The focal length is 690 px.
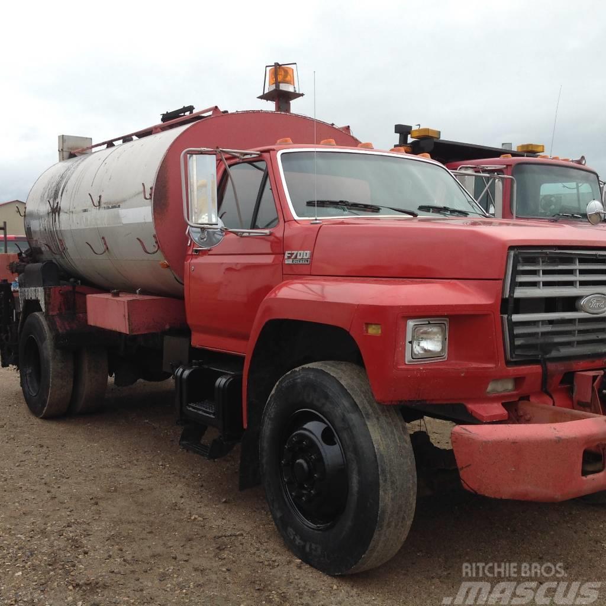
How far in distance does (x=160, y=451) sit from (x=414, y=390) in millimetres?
3302

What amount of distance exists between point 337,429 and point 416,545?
3.37 feet

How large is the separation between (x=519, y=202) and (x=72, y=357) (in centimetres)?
479

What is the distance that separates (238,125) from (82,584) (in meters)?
3.54

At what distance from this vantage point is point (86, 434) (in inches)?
251

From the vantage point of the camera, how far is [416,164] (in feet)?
15.7

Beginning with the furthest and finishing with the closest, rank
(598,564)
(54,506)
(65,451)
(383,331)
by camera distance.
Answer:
(65,451) → (54,506) → (598,564) → (383,331)

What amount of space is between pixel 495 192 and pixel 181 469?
3366 millimetres

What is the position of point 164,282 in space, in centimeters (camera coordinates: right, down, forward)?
(-109, -16, 545)

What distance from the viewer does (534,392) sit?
3.33m

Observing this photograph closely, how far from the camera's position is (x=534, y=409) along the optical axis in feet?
10.6

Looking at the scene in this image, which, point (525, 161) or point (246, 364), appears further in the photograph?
point (525, 161)

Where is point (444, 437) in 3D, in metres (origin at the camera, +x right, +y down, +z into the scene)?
(1.22, 1.17, 5.99)

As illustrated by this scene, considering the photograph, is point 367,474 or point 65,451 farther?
point 65,451

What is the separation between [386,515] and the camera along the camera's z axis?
3154mm

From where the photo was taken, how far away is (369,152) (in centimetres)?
465

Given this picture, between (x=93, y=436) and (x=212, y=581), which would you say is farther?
(x=93, y=436)

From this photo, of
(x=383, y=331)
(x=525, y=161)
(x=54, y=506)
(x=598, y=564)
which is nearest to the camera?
(x=383, y=331)

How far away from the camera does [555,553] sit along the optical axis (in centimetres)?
379

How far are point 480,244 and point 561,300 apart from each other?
1.72 ft

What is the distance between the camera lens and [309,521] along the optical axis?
144 inches

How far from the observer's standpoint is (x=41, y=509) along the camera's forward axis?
4.45 metres

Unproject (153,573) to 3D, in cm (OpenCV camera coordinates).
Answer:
(-77, 140, 356)
